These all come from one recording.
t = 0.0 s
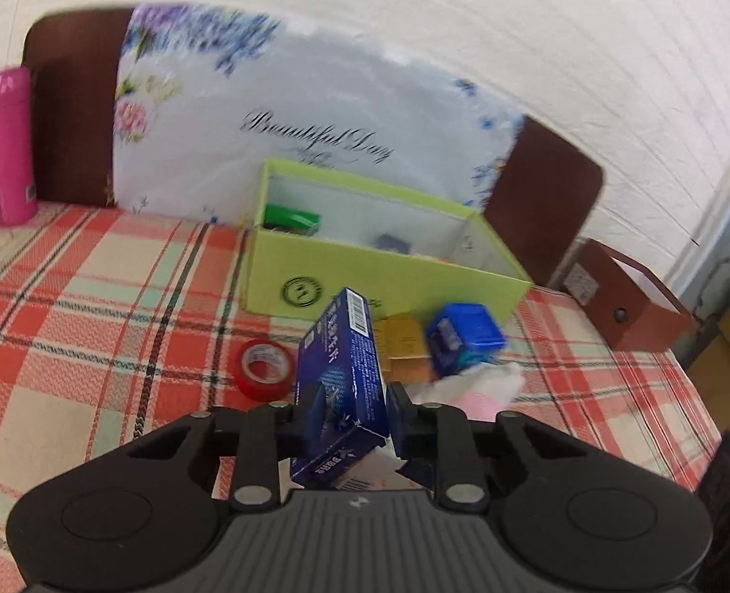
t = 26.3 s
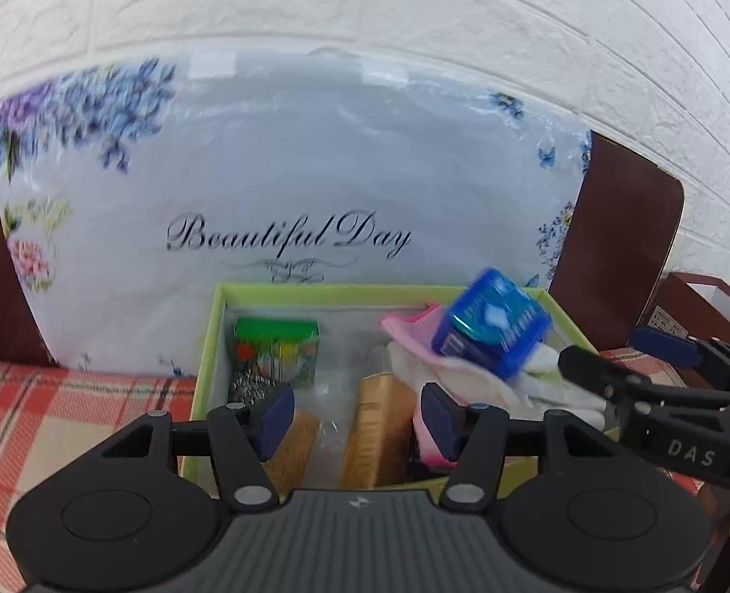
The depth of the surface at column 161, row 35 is 160 mm.
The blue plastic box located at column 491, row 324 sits 209 mm from the camera.
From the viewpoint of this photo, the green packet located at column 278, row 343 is 252 mm away.
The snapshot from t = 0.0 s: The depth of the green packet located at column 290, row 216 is 356 mm.
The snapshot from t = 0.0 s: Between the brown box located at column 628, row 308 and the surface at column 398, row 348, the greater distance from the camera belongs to the brown box located at column 628, row 308.
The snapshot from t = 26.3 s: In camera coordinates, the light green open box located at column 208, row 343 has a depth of 194 mm.
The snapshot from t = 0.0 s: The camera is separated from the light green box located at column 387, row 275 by 303 mm.
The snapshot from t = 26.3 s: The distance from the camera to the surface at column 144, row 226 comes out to 206 mm.
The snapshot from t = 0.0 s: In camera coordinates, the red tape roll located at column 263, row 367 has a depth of 257 mm.
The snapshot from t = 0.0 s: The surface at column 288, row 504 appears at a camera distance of 57 mm.
